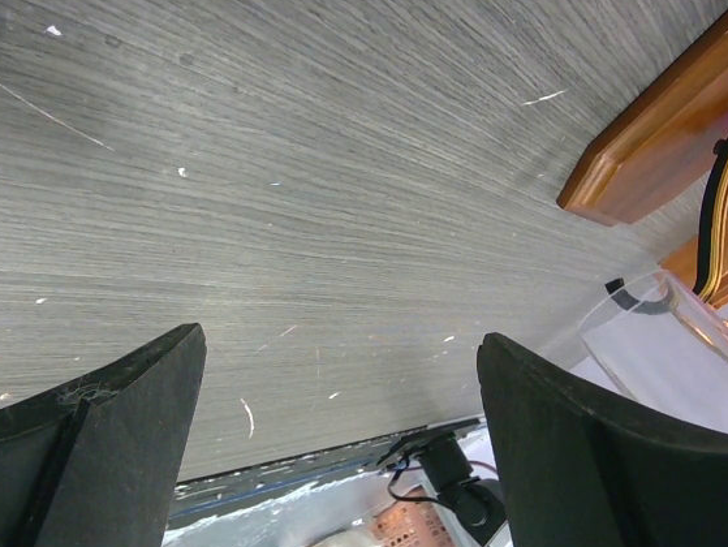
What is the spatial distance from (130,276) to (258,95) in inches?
3.41

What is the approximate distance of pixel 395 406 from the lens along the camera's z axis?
522 millimetres

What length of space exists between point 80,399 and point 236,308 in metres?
0.16

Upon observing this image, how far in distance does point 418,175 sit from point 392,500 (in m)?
0.97

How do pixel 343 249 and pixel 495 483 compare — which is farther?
pixel 495 483

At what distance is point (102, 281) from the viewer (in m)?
0.19

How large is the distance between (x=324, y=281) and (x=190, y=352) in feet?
0.43

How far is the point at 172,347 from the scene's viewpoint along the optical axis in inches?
4.80

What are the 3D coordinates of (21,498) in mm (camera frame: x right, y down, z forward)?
(-45, 30, 65)

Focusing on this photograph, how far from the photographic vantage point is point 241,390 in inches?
12.44

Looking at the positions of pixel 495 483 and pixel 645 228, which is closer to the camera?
pixel 645 228

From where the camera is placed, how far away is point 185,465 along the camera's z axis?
37.4 centimetres

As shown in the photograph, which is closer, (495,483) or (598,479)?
(598,479)

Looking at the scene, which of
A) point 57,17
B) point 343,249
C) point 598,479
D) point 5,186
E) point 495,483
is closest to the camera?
point 598,479

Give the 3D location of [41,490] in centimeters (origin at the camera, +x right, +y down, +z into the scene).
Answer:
(-4.5, 3.0, 6.9)

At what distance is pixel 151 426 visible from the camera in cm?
10.9

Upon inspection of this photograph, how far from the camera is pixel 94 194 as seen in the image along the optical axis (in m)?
0.16

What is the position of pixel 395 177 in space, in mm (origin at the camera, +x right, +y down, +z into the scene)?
(13, -41, 222)

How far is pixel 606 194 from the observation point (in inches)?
12.08

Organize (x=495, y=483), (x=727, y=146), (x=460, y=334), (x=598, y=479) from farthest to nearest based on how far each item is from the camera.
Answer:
1. (x=495, y=483)
2. (x=460, y=334)
3. (x=727, y=146)
4. (x=598, y=479)

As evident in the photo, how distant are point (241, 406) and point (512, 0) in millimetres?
278

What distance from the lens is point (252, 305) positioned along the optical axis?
0.809 feet

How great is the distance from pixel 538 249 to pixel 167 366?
301 millimetres
